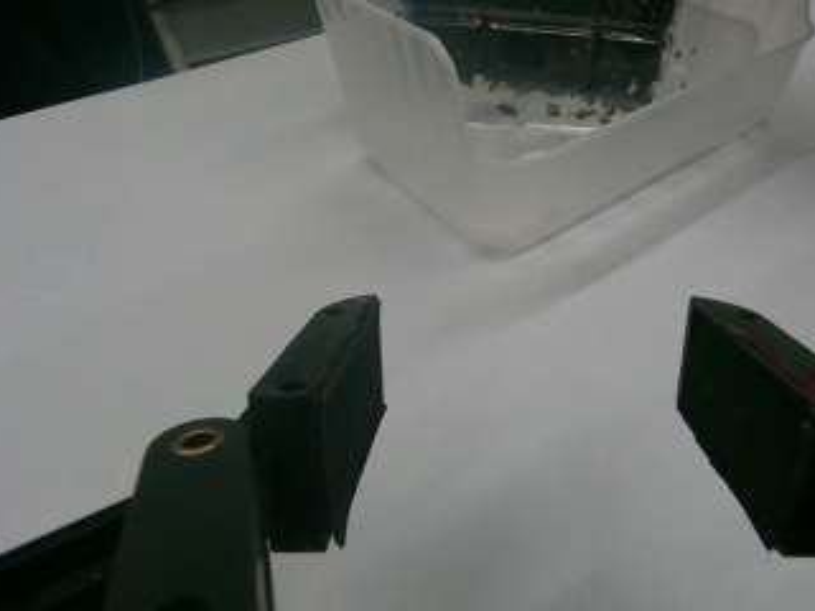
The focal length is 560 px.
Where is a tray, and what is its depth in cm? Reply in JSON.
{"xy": [449, 141], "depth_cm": 22.1}
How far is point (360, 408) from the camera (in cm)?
8.6
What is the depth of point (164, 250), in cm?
25.5
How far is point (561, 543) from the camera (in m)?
0.160
